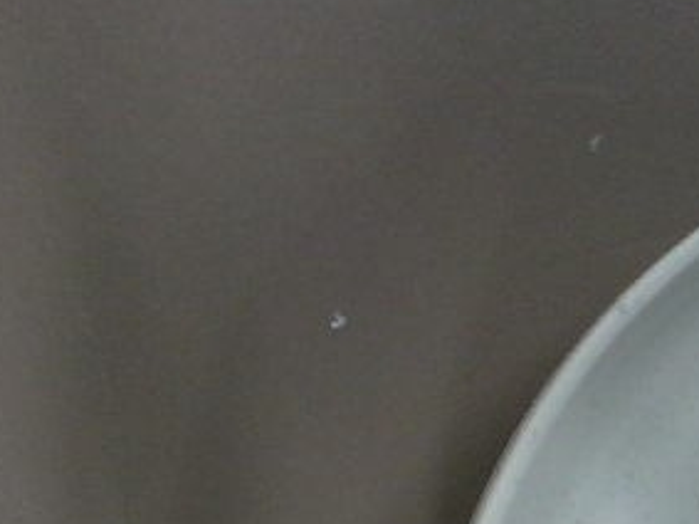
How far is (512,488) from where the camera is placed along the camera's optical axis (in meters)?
0.173

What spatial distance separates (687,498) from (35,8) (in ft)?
0.436

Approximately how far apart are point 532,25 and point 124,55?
6.8 centimetres

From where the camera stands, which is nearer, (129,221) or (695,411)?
(129,221)

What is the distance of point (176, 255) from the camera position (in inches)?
6.94

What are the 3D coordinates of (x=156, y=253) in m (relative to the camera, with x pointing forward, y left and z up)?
(0.175, 0.029, 0.001)

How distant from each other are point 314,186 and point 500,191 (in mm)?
32

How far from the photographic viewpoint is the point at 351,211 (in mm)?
185

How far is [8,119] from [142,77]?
0.021 metres

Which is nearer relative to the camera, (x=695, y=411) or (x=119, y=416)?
(x=119, y=416)

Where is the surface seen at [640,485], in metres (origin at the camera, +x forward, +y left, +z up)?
(0.193, -0.049, -0.038)

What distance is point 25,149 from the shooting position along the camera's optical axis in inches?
6.69

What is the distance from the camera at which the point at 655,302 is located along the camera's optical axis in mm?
183

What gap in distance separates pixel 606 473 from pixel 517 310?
3.1 centimetres

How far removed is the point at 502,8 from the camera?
19.3cm

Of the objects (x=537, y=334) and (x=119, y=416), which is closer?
(x=119, y=416)

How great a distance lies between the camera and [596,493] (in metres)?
0.189

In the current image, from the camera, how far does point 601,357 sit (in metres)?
0.178

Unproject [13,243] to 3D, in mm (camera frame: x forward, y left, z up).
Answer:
(169, 50, 3)

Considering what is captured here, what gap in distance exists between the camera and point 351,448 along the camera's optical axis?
0.184 metres

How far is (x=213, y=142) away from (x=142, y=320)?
0.030 metres
